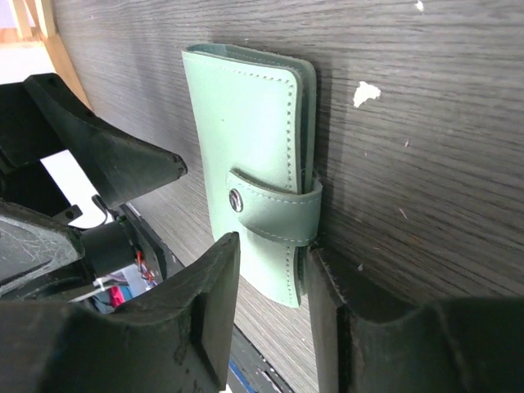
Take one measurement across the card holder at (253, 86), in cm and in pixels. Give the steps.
Physical size ≈ 10.9 cm
Edges: (246, 48), (289, 305)
Size in the image = √((289 − 246)² + (305 − 48)²) = 261 px
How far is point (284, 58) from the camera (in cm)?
11.8
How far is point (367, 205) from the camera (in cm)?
11.8
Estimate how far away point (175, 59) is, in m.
0.203
